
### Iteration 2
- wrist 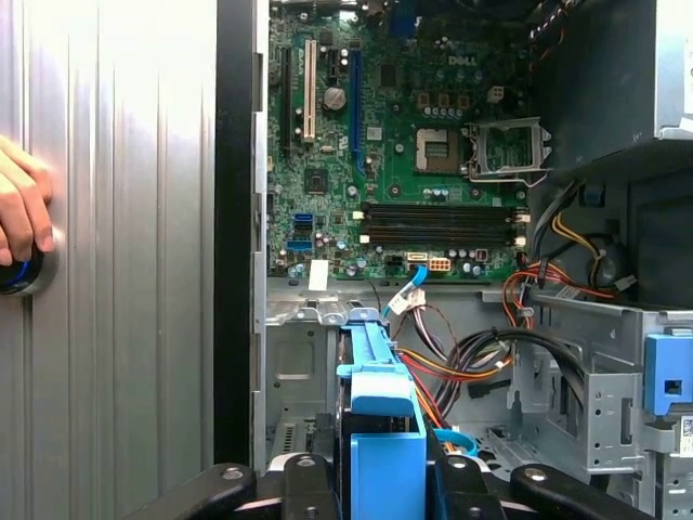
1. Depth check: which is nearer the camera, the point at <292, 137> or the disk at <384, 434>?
disk at <384, 434>

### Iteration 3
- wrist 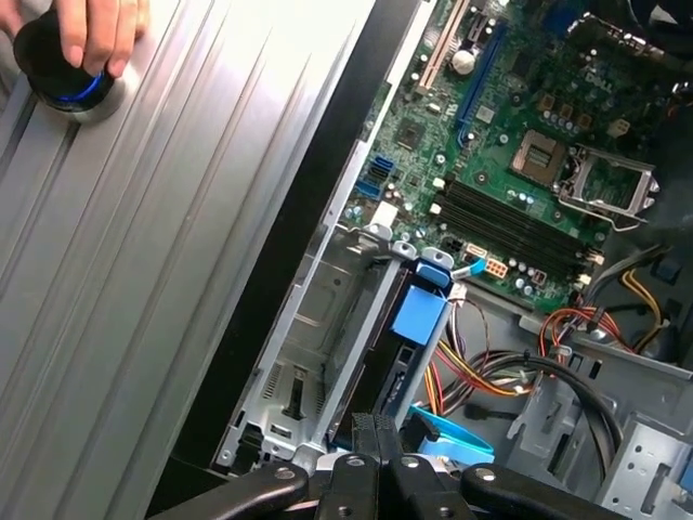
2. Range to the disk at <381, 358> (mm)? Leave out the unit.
224
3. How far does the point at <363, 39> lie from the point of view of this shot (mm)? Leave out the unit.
200
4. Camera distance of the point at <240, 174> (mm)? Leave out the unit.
370
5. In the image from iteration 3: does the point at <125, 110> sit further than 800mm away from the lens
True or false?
False.
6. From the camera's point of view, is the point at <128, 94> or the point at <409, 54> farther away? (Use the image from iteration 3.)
point at <128, 94>

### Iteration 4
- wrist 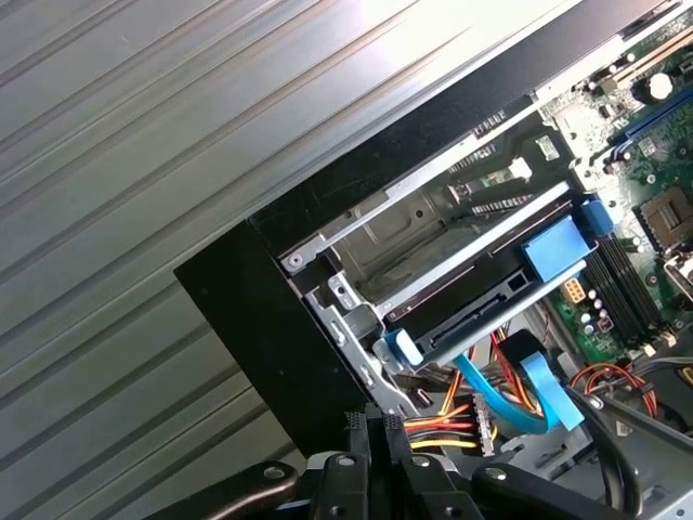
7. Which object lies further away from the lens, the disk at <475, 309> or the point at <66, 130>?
point at <66, 130>
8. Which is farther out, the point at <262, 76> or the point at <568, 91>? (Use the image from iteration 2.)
point at <568, 91>
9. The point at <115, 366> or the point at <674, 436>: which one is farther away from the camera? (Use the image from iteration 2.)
point at <115, 366>
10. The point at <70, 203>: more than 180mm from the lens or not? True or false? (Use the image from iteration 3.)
True.
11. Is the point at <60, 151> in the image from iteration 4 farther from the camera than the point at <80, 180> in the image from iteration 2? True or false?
False.
